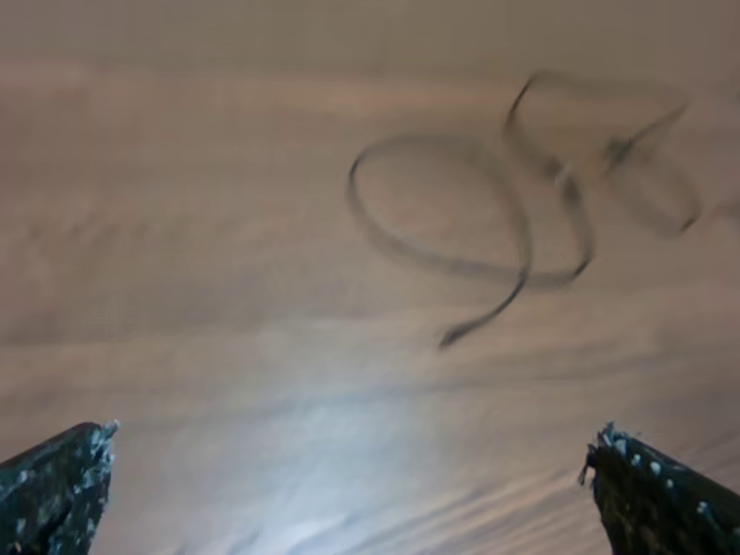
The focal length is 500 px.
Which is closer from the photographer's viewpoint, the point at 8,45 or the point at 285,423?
the point at 285,423

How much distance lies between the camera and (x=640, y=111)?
0.829m

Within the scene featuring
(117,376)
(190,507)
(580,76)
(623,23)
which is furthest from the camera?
(580,76)

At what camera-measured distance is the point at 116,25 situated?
0.558 meters

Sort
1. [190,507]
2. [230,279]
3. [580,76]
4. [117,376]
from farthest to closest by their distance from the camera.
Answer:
[580,76] → [230,279] → [117,376] → [190,507]

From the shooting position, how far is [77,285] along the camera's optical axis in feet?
1.427

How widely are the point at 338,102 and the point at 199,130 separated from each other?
0.626 ft

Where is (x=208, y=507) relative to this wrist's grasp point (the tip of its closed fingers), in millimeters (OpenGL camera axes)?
(-114, -133, -262)

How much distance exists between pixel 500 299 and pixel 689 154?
1.611 ft

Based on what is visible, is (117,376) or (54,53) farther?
(54,53)

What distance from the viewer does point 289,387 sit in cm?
42.4

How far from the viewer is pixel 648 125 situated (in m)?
0.807

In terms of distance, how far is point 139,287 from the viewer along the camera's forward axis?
1.468ft

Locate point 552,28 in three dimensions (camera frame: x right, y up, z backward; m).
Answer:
(0.251, 0.343, -0.691)

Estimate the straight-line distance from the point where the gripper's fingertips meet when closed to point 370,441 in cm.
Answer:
33.3

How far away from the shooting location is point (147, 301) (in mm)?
441

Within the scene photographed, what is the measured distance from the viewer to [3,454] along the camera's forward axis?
0.347m

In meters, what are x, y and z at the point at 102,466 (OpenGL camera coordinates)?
(-0.051, -0.036, -0.093)

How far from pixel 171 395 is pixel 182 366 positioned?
0.027 meters

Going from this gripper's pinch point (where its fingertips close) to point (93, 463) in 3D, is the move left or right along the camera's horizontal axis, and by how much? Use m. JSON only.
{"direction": "left", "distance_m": 0.047}

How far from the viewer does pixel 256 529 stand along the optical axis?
357 millimetres

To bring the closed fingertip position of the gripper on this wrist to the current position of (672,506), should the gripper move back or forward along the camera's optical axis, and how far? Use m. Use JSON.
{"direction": "back", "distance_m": 0.020}

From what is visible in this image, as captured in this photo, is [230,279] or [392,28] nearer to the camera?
[230,279]

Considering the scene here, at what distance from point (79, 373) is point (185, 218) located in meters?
0.183

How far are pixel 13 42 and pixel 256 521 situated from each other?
0.574 meters

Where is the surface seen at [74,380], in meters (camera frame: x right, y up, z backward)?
(-0.234, -0.081, -0.388)

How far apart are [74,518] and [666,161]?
866 millimetres
